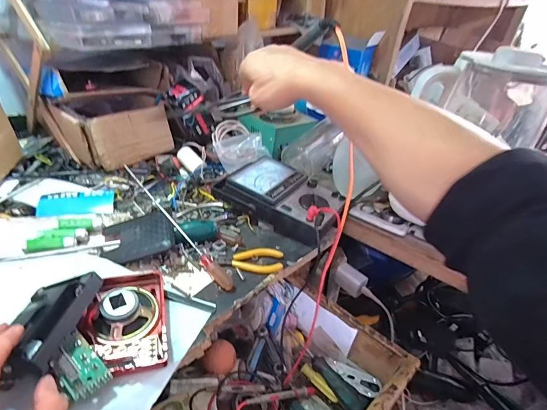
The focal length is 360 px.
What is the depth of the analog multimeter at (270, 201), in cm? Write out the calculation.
Opposite edges: (233, 173), (330, 229)
Physical span: about 17.9 cm
Span in the image = sqrt((330 - 233)^2 + (229 - 173)^2) = 112 px
Distance from the camera = focal length * physical span / span in the image = 360 * 17.9 / 112 = 57.5 cm
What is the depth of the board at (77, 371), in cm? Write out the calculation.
Opposite edges: (67, 338), (104, 385)
Physical span: about 5.4 cm
Span in the image = sqrt((104 - 67)^2 + (385 - 338)^2) = 60 px
Distance from the camera = focal length * physical span / span in the image = 360 * 5.4 / 60 = 32.4 cm
